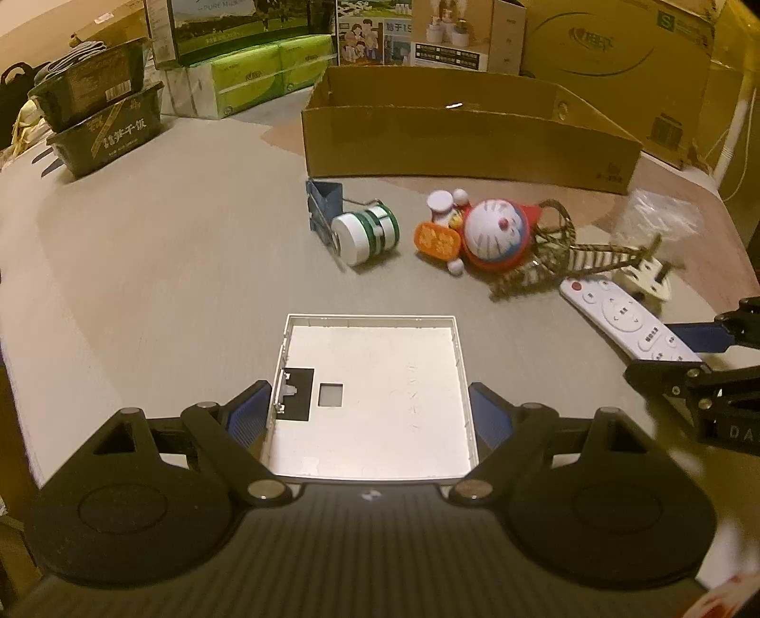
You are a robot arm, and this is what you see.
> For the green-and-white spool to have a larger x coordinate than the round cartoon toy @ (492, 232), which way must the x-axis increase across the image: left or right?
Left
> If this photo were flipped left to right, would the green-and-white spool appear to the left or right of the round cartoon toy?
Right
